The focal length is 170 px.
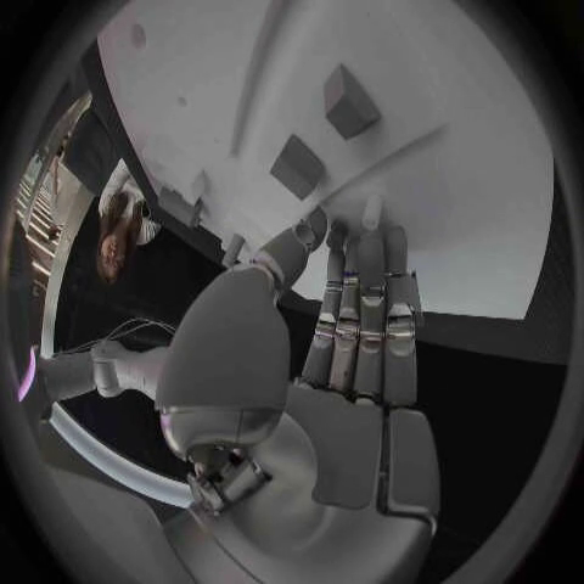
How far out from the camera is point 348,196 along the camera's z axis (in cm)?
9.6

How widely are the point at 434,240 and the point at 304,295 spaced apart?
1.016 feet

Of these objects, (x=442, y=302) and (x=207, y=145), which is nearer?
(x=207, y=145)

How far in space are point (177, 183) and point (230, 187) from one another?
7.1cm

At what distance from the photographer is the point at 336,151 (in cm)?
6.7

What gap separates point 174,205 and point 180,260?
0.79 metres

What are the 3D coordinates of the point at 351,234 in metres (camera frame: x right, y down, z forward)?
(0.046, -0.038, 0.126)

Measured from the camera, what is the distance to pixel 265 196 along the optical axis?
0.13 metres

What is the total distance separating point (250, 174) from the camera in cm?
11.5

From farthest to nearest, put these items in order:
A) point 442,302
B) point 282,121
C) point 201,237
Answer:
point 201,237 → point 442,302 → point 282,121

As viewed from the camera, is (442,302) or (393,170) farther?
(442,302)

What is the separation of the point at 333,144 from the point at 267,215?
0.338 feet

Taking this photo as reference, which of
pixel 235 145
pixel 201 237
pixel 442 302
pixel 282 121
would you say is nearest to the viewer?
pixel 282 121

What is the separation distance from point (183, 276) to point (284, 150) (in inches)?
37.92

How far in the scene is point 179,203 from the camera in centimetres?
17.4

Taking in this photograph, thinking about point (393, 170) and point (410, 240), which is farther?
point (410, 240)

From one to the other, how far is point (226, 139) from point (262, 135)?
26 millimetres

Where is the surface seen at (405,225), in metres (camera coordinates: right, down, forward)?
(0.073, -0.035, 0.089)

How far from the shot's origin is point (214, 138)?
86mm

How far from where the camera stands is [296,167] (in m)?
0.07

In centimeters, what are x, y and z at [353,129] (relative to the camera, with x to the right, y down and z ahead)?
(1.9, -4.2, 4.1)

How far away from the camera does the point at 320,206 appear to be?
117 mm

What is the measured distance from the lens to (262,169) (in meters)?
0.10
